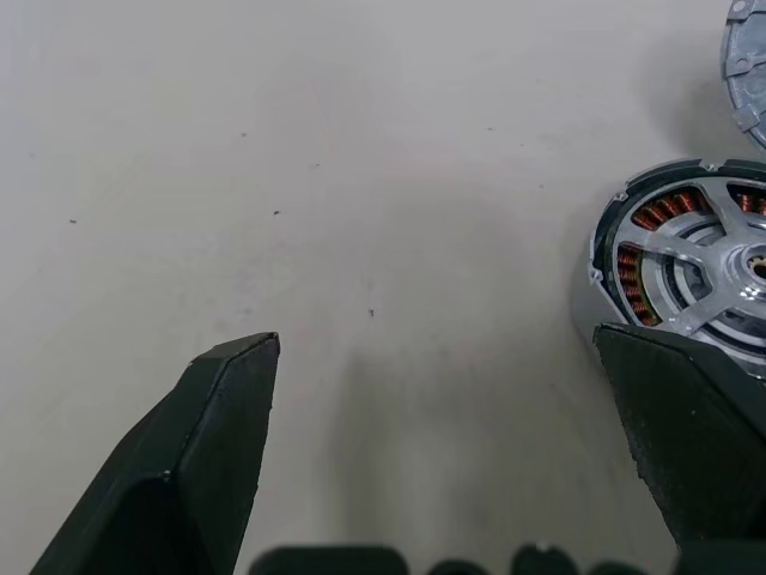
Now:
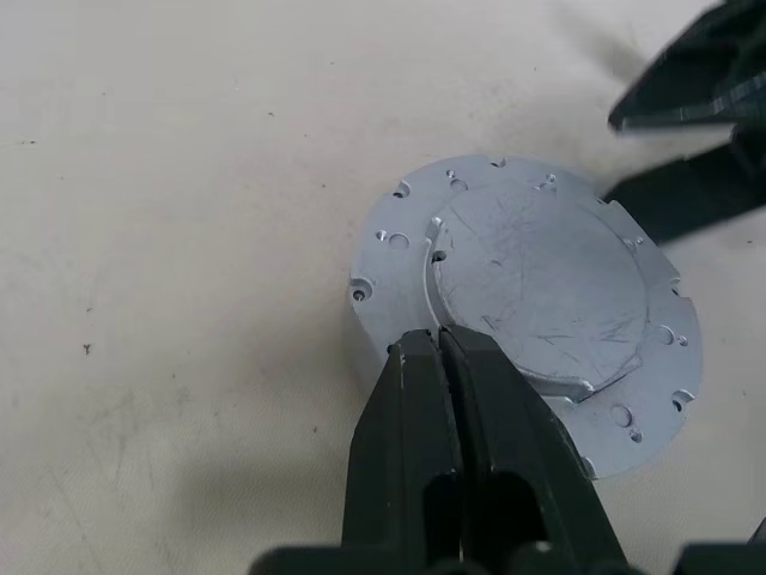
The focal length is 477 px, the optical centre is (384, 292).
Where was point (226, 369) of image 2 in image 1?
[493, 336]
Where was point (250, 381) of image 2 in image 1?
[513, 346]
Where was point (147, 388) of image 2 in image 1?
[435, 345]
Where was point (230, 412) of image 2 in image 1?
[498, 368]
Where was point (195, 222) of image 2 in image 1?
[460, 223]
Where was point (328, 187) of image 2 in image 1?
[565, 195]
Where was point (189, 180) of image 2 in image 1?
[453, 191]
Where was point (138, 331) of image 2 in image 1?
[425, 303]
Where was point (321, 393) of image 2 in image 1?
[571, 361]
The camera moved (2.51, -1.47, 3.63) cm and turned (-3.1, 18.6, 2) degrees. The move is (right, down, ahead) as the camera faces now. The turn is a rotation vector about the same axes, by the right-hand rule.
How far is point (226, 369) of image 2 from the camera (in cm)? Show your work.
In image 1: (493, 336)
Lens distortion: small
With the camera's turn undone = (493, 336) rotated by (3.1, -18.6, -2) degrees = (337, 308)
Parallax in x = 337 − 226 = 111 px
Pixels from centre = 337 − 384 = -47 px
Depth = (focal length × move right − pixels from centre × move ahead) ÷ parallax = (477 × 2.51 − (-47) × 3.63) ÷ 111 = (1197.27 − (-170.61)) ÷ 111 = 1367.88 ÷ 111 = 12.3 cm
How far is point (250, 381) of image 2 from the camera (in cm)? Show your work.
In image 1: (513, 346)
Lens distortion: small
With the camera's turn undone = (513, 346) rotated by (3.1, -18.6, -2) degrees = (356, 317)
Parallax in x = 356 − 250 = 106 px
Pixels from centre = 356 − 384 = -28 px
Depth = (focal length × move right − pixels from centre × move ahead) ÷ parallax = (477 × 2.51 − (-28) × 3.63) ÷ 106 = (1197.27 − (-101.64)) ÷ 106 = 1298.91 ÷ 106 = 12.3 cm
